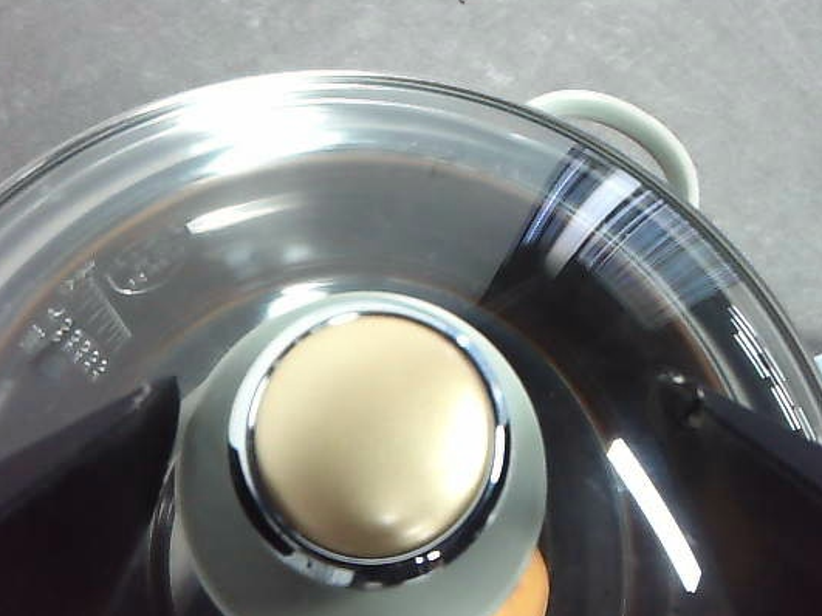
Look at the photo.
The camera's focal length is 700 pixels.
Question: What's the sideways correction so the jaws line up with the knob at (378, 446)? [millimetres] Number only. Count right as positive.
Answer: -6

